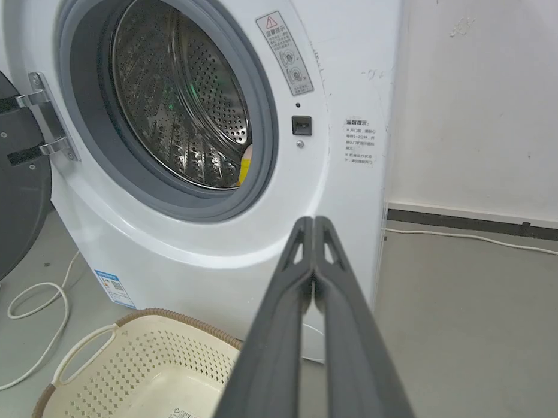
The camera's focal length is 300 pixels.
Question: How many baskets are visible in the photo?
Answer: One basket

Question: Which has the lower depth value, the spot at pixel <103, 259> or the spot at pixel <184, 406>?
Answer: The spot at pixel <184, 406>.

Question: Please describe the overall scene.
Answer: A white front-loading washing machine stands on a grey floor with its round door open, and a yellow item is visible inside the drum. A cream-coloured basket sits on the floor in front of it, and white cables run along the floor. A dark gripper extends into the view from the bottom, and a pale wall is in the background.

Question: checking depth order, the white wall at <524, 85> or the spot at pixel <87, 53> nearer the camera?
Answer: The spot at pixel <87, 53>.

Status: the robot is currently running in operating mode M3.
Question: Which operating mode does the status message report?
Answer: M3

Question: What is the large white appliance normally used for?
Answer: Washing clothes

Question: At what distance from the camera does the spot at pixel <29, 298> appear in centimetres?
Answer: 85.0 centimetres.

